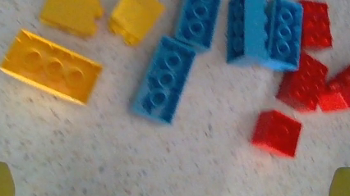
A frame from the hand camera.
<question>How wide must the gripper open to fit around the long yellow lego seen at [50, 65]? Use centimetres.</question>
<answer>3.3 cm</answer>
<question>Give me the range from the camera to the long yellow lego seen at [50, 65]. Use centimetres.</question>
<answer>22.5 cm</answer>
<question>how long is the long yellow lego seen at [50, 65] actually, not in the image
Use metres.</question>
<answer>0.063 m</answer>
